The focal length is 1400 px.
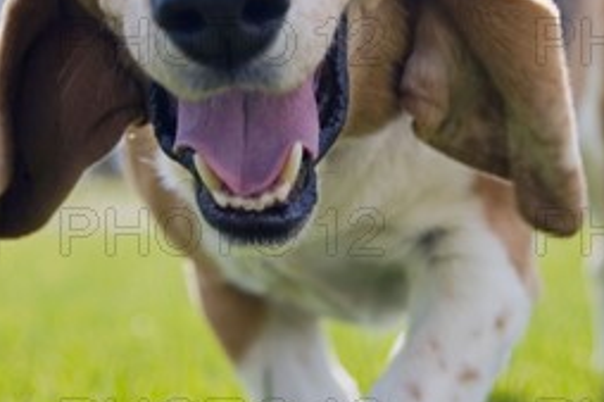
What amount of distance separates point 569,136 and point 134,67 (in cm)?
100

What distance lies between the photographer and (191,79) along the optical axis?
99.5 inches

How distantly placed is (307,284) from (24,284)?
22.3 feet

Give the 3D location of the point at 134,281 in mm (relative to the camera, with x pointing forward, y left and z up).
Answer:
(10399, 1242, -596)

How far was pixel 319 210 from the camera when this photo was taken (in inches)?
131

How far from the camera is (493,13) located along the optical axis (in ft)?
10.1

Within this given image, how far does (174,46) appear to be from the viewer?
245 centimetres

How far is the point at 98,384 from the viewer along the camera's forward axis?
515cm

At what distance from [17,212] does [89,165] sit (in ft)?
0.87

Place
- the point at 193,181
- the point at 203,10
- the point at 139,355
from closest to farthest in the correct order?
the point at 203,10 < the point at 193,181 < the point at 139,355

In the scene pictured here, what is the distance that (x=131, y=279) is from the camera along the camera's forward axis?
34.9 ft

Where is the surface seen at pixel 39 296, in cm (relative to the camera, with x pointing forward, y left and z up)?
(918, 172, -62)

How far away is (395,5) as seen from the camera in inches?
123

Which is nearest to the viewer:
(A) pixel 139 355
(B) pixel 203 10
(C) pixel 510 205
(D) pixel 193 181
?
(B) pixel 203 10

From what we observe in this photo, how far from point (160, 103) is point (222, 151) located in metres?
0.35

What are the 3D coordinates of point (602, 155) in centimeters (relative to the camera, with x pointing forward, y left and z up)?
(512, -110, 17)

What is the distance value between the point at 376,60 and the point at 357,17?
202mm

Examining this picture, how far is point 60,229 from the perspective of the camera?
15.2 metres

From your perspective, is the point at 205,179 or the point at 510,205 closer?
the point at 205,179

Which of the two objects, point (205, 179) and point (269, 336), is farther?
point (269, 336)

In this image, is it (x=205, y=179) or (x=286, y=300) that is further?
(x=286, y=300)

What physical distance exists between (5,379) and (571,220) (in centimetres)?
272

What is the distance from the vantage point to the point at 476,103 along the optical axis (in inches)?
128
